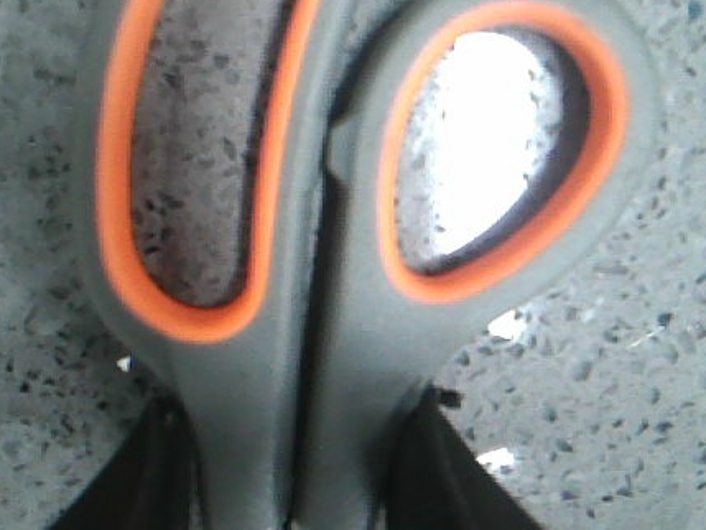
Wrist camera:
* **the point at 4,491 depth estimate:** 126 mm.
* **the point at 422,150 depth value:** 122 mm.
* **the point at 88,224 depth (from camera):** 112 mm.
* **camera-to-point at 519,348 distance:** 129 mm.
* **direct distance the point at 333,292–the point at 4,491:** 62 mm.
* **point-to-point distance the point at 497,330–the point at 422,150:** 30 mm.
